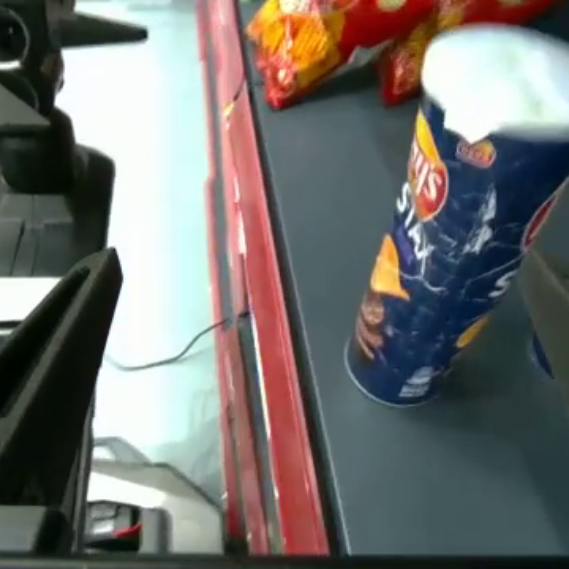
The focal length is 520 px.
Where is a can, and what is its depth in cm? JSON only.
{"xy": [495, 149], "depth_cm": 17.7}
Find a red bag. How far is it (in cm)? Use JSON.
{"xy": [316, 38], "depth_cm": 52.6}
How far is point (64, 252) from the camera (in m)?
0.528
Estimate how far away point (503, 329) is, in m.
0.366
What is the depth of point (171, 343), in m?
1.419
